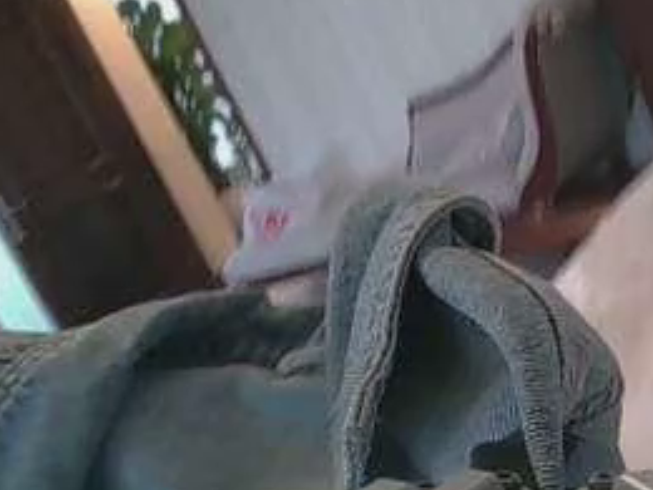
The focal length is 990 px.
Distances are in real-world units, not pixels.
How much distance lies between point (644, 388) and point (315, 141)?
3.803 metres

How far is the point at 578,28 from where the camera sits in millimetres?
3135

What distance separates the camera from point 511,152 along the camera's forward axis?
3302 millimetres

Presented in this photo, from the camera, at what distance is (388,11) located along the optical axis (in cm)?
415.3

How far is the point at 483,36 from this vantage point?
12.963 ft

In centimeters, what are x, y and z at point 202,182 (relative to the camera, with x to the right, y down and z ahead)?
(-66.7, -35.2, 565.5)

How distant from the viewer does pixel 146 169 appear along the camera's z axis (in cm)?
551.7

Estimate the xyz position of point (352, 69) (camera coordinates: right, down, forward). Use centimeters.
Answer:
(12.7, -78.0, 438.4)

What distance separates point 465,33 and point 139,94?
2.207 m

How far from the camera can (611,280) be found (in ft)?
4.095

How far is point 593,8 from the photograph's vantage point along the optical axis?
10.252 feet

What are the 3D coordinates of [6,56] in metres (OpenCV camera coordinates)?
(-1.550, -0.933, 5.147)

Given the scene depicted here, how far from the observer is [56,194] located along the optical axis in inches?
203.62

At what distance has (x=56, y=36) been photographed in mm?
5316
